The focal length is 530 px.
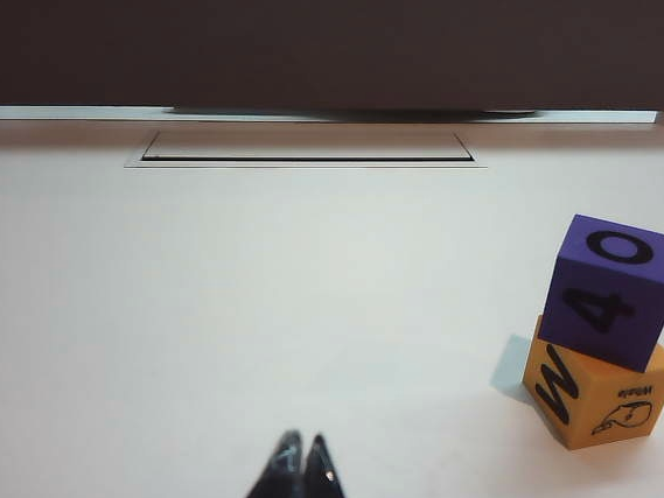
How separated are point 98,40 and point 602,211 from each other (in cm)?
59.4

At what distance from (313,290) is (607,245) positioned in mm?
206

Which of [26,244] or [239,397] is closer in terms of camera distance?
[239,397]

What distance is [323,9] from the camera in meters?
0.629

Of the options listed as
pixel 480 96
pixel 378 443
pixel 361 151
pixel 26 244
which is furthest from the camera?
pixel 480 96

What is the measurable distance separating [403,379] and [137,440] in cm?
14.8

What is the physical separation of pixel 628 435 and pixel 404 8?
20.89 inches

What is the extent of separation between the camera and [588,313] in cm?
24.9

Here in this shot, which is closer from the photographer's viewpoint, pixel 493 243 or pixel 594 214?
pixel 493 243

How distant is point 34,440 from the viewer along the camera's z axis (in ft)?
0.920

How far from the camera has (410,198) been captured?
527 millimetres

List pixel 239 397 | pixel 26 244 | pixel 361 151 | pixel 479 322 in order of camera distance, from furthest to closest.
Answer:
pixel 361 151
pixel 26 244
pixel 479 322
pixel 239 397

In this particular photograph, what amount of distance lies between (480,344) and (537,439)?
0.075 metres

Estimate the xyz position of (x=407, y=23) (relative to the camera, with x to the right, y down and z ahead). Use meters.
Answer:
(0.093, -0.275, 0.642)

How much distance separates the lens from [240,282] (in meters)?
0.400

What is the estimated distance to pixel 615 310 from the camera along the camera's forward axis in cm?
24.2

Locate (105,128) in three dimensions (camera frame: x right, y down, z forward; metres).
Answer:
(-0.287, -0.153, 0.690)

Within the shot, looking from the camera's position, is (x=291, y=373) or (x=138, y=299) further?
(x=138, y=299)

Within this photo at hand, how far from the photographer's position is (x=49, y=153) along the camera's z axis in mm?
616

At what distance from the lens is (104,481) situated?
26.0cm

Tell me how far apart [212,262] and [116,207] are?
0.469 feet

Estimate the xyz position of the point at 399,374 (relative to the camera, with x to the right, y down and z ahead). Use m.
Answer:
(0.041, 0.076, 0.318)

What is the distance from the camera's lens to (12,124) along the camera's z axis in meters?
0.698
